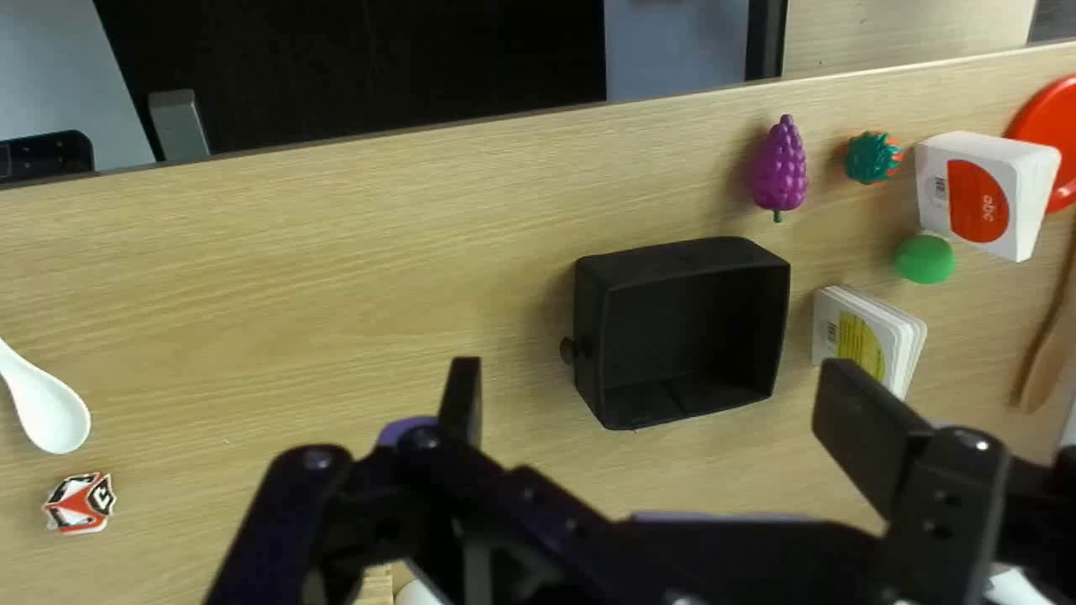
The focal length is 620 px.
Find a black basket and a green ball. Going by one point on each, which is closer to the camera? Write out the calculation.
Black basket: pixel (682, 263), depth ~ 50.4 cm
Green ball: pixel (924, 259), depth ~ 59.0 cm
Compare the depths: 50.4 < 59.0
Closer: black basket
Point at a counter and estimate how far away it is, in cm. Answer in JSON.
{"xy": [295, 277], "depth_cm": 47.3}
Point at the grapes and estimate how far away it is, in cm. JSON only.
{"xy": [780, 173], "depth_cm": 50.2}
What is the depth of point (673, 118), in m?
0.500
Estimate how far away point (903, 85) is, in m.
0.539
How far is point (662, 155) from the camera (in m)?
0.511
